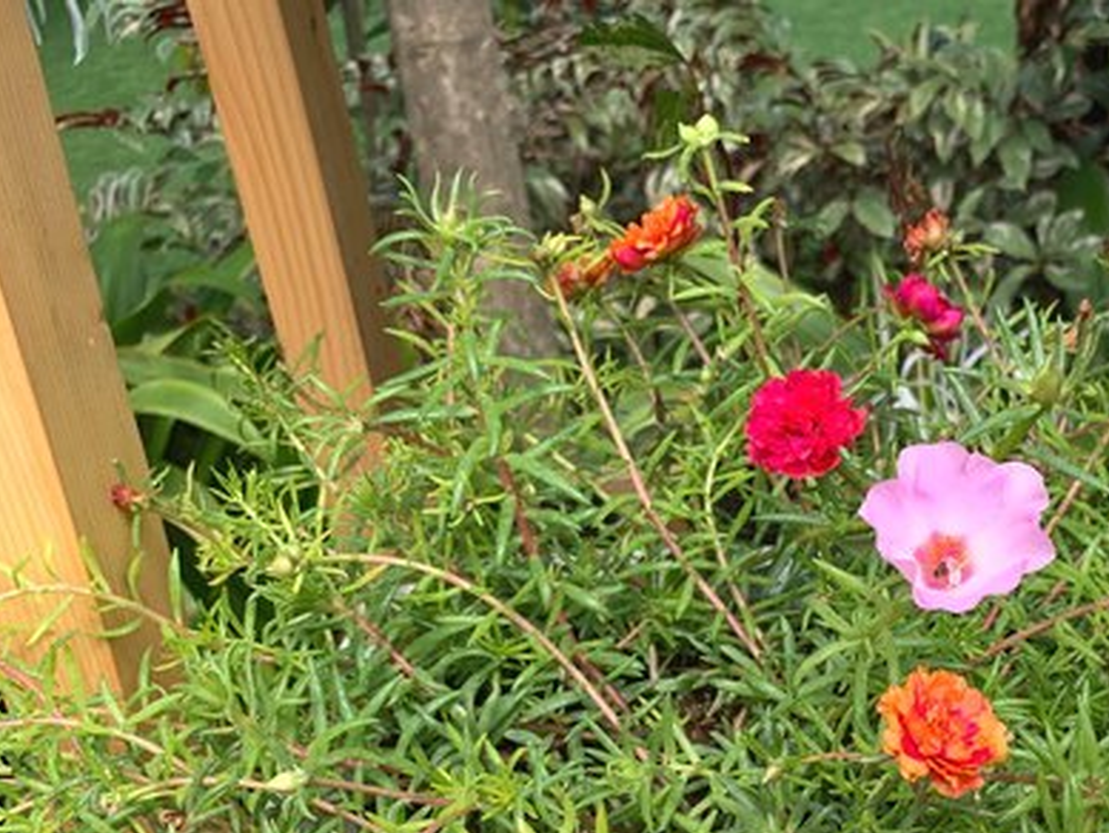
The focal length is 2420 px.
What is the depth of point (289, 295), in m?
1.02
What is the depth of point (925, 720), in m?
0.68
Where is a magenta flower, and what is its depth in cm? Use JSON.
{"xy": [959, 523], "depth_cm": 75.3}
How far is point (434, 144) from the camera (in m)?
1.08
